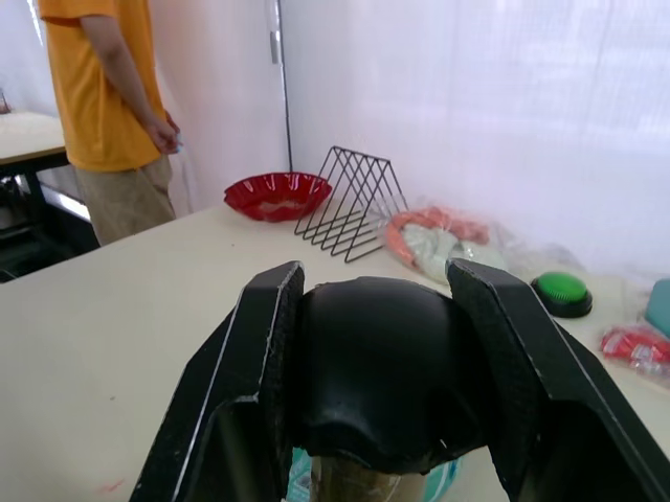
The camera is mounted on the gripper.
which nearer the point at (596, 167) or the person near (110, 94) - The point at (596, 167).
measured depth of the point at (586, 144) - 677 millimeters.
camera-to-point at (162, 153) distance - 1170 millimeters.
the person near (110, 94) to the point at (598, 180) dist - 1120 millimeters.
distance from camera to the point at (598, 180) - 682 millimeters.
less depth (the point at (131, 181) vs the point at (292, 222)) - The point at (292, 222).
lens-to-point at (156, 129) distance - 1125 millimeters.
